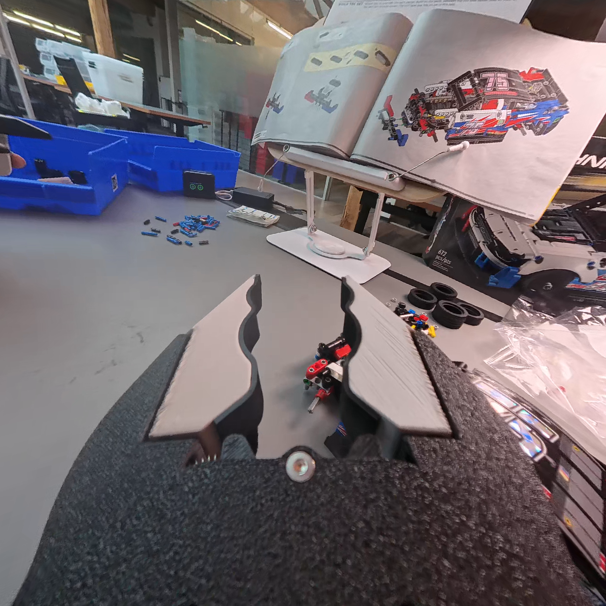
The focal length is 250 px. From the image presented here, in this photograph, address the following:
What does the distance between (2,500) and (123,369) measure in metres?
0.09

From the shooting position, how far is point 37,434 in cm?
16.4

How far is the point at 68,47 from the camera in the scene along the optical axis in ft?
11.95

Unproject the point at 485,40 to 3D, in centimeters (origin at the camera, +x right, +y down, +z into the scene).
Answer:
(21.9, -31.5, 30.5)

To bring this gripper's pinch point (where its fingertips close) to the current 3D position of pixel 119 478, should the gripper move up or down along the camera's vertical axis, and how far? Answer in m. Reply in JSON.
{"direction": "down", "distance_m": 0.051}

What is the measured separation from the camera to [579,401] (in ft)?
0.81

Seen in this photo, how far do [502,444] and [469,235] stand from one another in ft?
1.73

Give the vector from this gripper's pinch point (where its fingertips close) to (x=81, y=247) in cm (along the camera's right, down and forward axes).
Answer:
(-31.3, -6.4, 20.6)

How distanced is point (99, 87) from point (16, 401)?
4.95 meters

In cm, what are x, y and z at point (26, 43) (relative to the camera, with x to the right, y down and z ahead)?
(-438.0, -410.6, 402.1)

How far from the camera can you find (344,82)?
370 mm

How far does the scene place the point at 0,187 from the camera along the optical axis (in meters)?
0.38

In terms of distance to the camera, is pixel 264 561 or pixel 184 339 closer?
pixel 264 561

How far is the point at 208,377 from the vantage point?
0.07 m

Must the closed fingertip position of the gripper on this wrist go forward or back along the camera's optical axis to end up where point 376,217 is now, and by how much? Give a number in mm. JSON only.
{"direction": "forward", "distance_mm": 278}

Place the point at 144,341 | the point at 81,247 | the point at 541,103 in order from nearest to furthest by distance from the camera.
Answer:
the point at 144,341 < the point at 541,103 < the point at 81,247

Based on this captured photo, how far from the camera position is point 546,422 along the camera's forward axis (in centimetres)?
16.2

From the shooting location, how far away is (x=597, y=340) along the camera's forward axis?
12.33 inches

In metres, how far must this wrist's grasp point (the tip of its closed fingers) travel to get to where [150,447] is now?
0.11

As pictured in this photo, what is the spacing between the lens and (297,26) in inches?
152.22

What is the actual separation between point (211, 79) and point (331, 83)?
19.614 feet

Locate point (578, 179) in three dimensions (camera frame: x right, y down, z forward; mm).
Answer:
(392, -176, 362)

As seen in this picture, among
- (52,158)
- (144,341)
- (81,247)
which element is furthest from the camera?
(52,158)

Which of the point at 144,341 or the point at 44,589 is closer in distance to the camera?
the point at 44,589

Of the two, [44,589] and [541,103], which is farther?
[541,103]

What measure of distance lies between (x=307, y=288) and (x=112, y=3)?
27.303 ft

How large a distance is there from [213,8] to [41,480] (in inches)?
261.79
